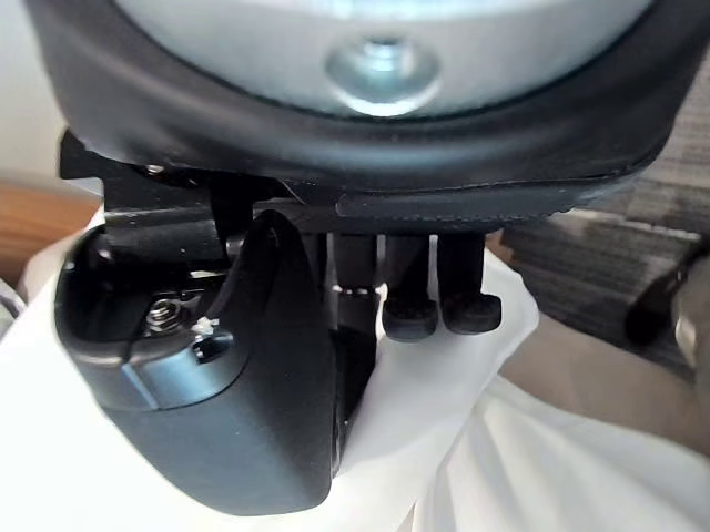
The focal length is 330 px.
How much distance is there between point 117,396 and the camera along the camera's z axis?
50mm

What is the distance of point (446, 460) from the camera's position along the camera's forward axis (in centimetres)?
13.9

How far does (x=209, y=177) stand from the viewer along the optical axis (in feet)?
0.203

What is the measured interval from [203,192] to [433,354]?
93 millimetres

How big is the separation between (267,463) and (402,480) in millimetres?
56

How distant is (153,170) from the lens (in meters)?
0.062

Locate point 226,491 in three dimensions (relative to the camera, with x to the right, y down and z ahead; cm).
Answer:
(-2.7, 4.4, 6.7)

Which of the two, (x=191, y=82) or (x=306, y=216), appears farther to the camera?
(x=306, y=216)

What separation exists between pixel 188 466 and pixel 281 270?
39 mm

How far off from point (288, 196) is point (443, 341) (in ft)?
0.262

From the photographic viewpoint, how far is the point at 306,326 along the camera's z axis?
0.069 metres

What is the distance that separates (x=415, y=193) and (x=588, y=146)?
0.089ft

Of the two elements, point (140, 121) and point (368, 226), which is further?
point (368, 226)

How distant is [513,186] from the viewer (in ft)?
0.196

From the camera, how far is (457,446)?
140 mm

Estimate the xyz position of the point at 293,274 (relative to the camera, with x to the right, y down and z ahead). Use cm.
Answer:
(-1.4, 0.1, 6.8)

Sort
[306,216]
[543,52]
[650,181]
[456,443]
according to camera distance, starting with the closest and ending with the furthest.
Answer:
[543,52], [306,216], [456,443], [650,181]

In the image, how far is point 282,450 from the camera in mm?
63

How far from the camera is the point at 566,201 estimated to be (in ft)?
0.210

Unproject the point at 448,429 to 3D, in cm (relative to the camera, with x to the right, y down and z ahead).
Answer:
(2.5, 4.7, 9.8)

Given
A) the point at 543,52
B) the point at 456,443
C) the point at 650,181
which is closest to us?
the point at 543,52

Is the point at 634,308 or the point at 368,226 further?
the point at 634,308

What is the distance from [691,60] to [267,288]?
0.237 ft
